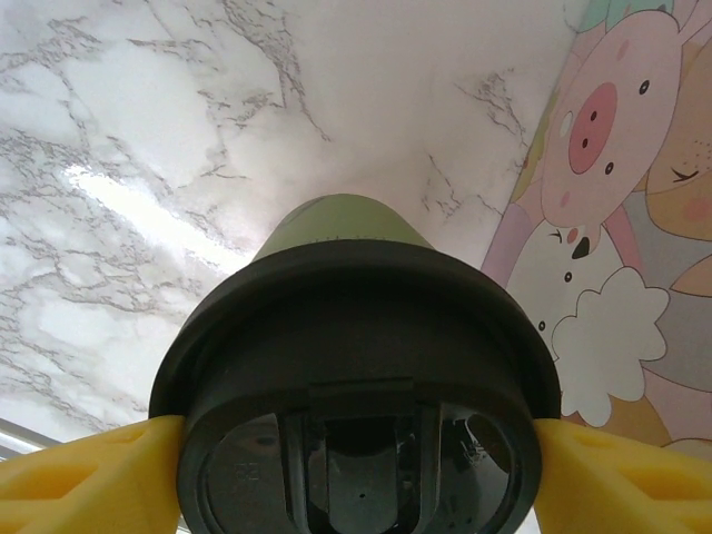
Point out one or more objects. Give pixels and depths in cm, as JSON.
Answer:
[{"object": "takeout coffee", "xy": [356, 379], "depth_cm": 6.6}]

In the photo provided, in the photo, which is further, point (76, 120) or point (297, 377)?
point (76, 120)

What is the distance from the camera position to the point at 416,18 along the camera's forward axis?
16.1cm

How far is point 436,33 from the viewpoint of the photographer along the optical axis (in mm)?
163

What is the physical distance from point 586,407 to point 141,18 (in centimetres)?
19.4

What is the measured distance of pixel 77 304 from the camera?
198 millimetres

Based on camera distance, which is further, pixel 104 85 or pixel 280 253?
pixel 104 85

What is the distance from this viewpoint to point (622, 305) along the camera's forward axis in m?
0.116

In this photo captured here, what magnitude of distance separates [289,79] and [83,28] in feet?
0.245

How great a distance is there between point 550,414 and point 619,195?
0.071m

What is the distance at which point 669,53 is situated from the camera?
118 mm

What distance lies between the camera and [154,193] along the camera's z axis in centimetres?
18.0

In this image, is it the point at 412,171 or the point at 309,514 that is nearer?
the point at 309,514

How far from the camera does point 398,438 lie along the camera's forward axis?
7.4 centimetres

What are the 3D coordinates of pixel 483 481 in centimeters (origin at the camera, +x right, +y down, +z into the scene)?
(2.4, 3.9, 8.1)

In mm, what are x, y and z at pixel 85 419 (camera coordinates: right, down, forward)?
(-140, 77, 224)

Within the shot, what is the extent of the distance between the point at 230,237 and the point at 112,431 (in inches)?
4.61

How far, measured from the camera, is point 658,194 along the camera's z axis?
0.112 metres
